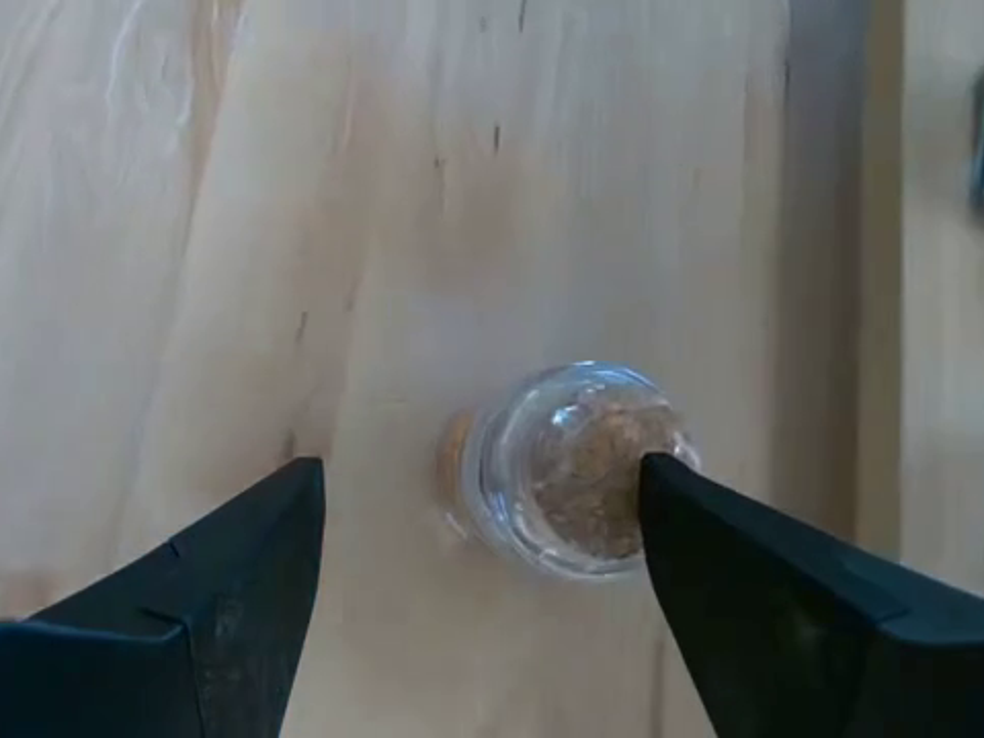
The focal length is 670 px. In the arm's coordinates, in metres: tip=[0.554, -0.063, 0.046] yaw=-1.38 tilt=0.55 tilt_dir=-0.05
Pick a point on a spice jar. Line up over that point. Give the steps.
Spice jar: at (542, 452)
Where the gripper would land: (449, 484)
Gap right in the picture ≈ 0.011 m
Gap up in the picture ≈ 0.006 m
Picture right, in the arm's axes = (cos(yaw), sin(yaw)) = (cos(-1.38), sin(-1.38)) = (0.190, -0.982)
Picture up, in the arm's axes = (-sin(yaw), cos(yaw)) = (0.982, 0.190)
Move = gap right × picture right + gap up × picture up = 0.011 × (0.190, -0.982) + 0.006 × (0.982, 0.190) = (0.008, -0.010) m
Target = tip + move = (0.554, -0.063) + (0.008, -0.010) = (0.562, -0.073) m
Length of the move = √(0.008² + (-0.010)²) = 0.013 m
Lined up before the move (within 0.02 m)? 0.013 < 0.02, so yes
